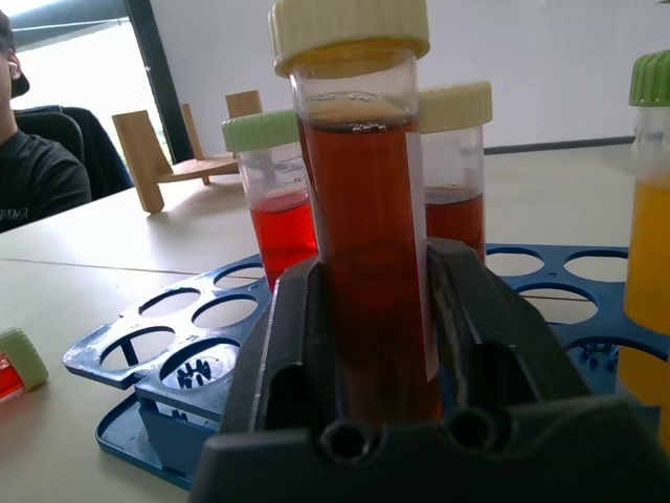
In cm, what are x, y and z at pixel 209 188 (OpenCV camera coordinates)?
(-20.0, -10.4, 68.1)

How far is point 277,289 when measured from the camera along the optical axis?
0.283 feet

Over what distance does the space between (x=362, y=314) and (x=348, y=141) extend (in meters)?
0.036

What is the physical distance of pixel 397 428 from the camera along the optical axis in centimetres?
5.8

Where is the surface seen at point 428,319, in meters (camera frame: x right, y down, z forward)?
(0.022, 0.015, 0.093)

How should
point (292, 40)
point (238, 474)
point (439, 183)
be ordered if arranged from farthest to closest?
point (439, 183)
point (292, 40)
point (238, 474)

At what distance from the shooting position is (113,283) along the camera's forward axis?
1.177 feet

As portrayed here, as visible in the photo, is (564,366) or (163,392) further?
(163,392)

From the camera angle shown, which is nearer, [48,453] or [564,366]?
[564,366]

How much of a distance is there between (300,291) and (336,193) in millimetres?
21

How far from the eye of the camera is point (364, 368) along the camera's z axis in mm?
94

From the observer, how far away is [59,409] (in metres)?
0.210

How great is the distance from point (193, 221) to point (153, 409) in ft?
1.264

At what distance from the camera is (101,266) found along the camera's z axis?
1.324 feet

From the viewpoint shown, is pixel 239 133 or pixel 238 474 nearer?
pixel 238 474

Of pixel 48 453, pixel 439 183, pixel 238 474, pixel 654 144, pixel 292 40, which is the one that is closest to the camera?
pixel 238 474

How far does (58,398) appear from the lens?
0.719 feet

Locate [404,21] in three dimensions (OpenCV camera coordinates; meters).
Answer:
(0.013, -0.041, 0.073)

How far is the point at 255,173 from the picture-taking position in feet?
0.532

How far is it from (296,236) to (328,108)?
0.320ft

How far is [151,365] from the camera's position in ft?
0.471

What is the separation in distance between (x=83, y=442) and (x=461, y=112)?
0.208m
